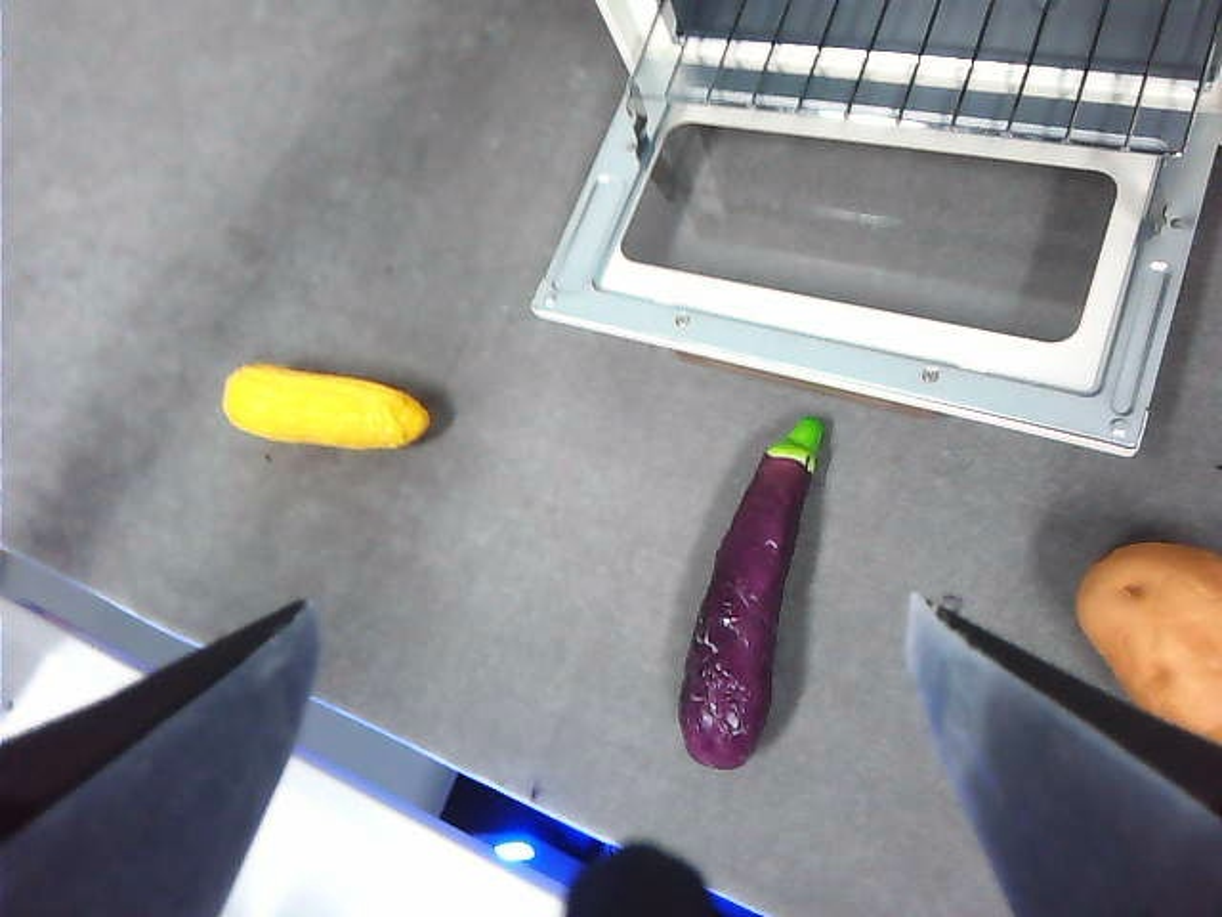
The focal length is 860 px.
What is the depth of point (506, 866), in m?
0.427
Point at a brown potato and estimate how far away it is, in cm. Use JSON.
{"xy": [1152, 631], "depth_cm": 32.4}
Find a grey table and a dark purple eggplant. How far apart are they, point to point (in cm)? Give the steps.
Grey table: pixel (382, 191), depth ~ 56.9 cm
Dark purple eggplant: pixel (739, 602), depth ~ 38.7 cm
Offset across the image ~ 32.0 cm
Depth offset = 56.9 - 38.7 = 18.2 cm
Total distance = sqrt(offset across the image**2 + depth offset**2) = sqrt(32.0**2 + 18.2**2) = 36.8 cm
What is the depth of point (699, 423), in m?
0.459
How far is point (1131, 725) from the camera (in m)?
0.094
